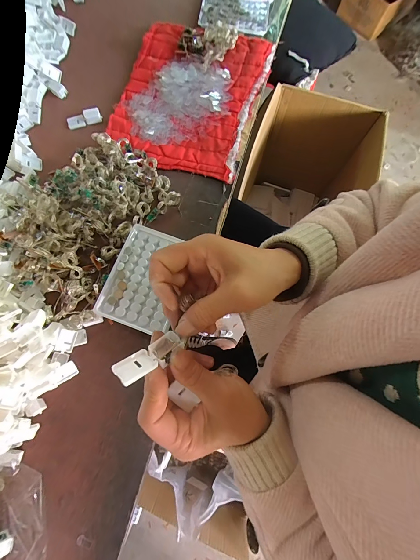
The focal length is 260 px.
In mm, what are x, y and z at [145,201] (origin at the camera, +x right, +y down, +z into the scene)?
(-96, -118, 387)

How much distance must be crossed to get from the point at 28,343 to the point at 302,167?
1076mm

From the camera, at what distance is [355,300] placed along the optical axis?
0.202 meters

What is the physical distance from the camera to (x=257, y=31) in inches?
19.64

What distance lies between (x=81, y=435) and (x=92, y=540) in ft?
0.350

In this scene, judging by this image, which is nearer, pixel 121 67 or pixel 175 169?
pixel 175 169

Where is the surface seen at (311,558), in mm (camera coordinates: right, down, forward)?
(89, 244, 228)

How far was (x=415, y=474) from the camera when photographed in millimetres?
149

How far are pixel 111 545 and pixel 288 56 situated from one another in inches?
44.96

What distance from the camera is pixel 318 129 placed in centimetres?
86.4

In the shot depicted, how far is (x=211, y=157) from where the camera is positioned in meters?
0.412

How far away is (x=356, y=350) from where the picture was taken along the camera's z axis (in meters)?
0.187

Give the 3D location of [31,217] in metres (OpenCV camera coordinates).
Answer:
(-0.225, -0.078, 0.327)

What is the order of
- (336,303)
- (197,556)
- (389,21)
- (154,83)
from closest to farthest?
(336,303), (154,83), (197,556), (389,21)

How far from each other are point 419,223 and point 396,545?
20.5 centimetres

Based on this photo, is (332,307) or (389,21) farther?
(389,21)

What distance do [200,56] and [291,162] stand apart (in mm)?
678

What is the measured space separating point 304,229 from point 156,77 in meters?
0.399

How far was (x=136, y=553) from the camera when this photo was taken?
2.799 ft

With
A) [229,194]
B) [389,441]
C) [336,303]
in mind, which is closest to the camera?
[389,441]

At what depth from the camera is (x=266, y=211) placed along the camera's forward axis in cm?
107.9

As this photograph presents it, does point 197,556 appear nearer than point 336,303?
No

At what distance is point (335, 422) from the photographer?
202 millimetres
